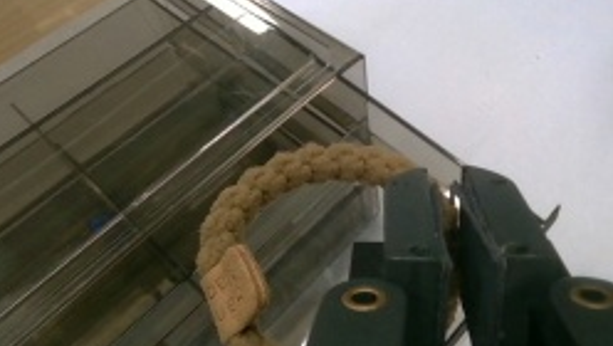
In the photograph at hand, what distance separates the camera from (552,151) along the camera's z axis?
0.829ft

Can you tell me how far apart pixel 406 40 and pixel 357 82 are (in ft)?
0.506

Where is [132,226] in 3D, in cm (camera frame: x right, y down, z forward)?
(-4.5, 1.4, 15.0)

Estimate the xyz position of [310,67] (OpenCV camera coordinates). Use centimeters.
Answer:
(0.2, -3.2, 16.7)

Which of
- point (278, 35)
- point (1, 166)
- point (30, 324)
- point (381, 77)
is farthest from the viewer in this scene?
point (381, 77)

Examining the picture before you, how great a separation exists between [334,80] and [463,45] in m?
0.164

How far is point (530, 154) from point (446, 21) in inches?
4.09

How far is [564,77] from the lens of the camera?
277 millimetres

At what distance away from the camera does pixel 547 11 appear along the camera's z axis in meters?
0.305

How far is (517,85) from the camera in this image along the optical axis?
10.97 inches

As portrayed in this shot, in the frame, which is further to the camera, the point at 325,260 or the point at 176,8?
the point at 176,8

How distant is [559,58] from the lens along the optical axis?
284mm

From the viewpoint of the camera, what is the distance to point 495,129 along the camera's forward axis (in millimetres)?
265

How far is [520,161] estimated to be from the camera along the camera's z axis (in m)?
0.253

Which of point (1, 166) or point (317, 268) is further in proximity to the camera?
point (1, 166)

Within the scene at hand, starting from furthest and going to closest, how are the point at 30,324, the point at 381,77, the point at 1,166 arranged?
the point at 381,77
the point at 1,166
the point at 30,324

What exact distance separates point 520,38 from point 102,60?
0.715 ft

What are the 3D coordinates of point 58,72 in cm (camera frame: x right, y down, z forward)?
(-10.2, -4.2, 24.1)

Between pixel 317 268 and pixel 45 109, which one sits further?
pixel 45 109

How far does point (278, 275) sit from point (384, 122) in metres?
0.073

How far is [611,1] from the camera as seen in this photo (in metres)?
0.303

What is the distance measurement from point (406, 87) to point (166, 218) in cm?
17.4

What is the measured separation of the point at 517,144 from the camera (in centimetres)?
25.8
